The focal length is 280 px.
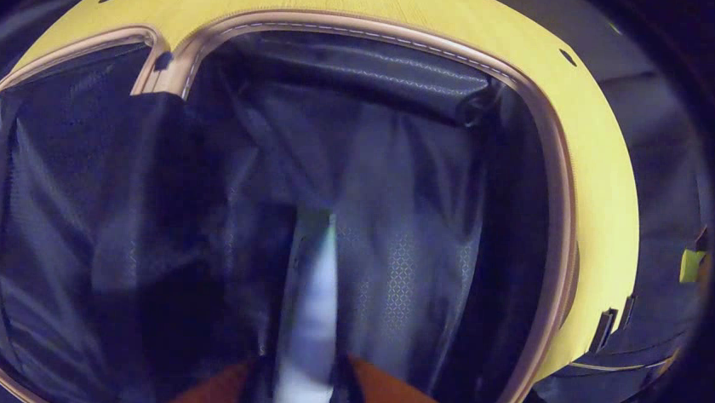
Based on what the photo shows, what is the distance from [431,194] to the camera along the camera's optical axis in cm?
23.5

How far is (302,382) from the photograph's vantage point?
0.097m

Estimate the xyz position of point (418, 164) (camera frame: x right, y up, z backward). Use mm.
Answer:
(54, 38, -236)

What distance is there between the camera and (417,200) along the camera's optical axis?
0.759 feet

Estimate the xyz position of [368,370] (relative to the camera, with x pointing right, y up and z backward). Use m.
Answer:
(0.009, -0.091, -0.108)

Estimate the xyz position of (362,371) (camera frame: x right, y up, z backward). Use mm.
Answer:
(6, -91, -108)

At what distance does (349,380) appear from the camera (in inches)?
3.87

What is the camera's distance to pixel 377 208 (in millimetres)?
219

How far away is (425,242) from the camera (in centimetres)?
22.6

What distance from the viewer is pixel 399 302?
210 mm

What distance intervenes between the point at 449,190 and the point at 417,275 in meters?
0.090

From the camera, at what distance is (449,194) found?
0.783ft

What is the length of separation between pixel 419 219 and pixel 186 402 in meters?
0.214

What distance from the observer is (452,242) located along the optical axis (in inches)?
9.12
